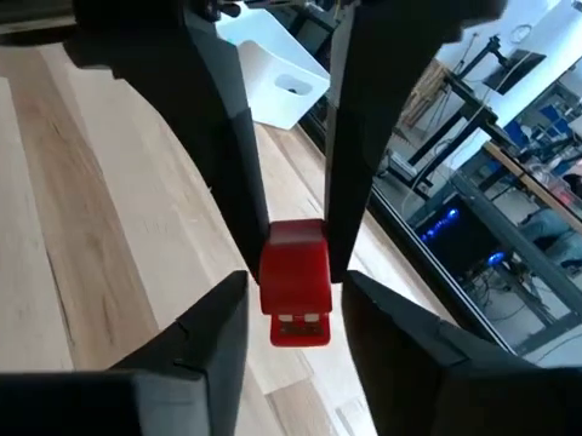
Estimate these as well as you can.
Which lies at the greater depth: the surface at column 578, row 279 or the surface at column 23, row 207? Answer in JSON.
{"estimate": "surface at column 578, row 279"}

Judging by depth only, is the surface at column 252, row 359 nearer to the viewer than the surface at column 106, row 27? Answer in JSON.
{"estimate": false}

what's the real distance the surface at column 280, row 304 to the surface at column 578, row 279
Measure in meters. Answer in JSON.
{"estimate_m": 3.271}

